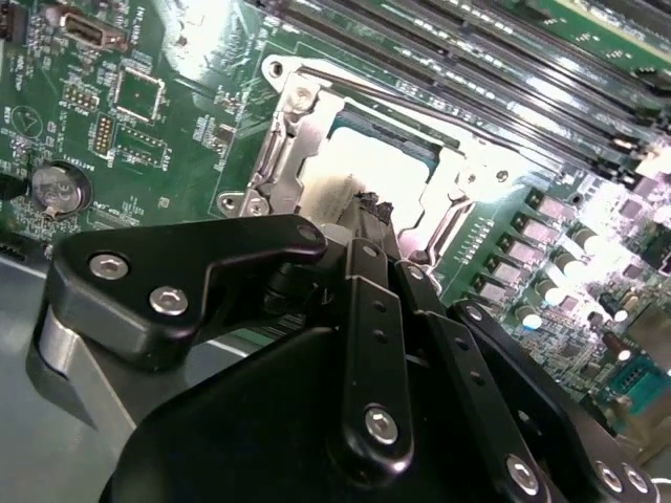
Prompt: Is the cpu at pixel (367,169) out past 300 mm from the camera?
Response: No.

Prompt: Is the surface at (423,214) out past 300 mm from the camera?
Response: No.

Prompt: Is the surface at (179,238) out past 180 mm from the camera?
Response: No.

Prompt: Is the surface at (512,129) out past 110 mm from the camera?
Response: Yes.

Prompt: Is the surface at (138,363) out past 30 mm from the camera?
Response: Yes.

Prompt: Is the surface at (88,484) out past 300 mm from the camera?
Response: No.

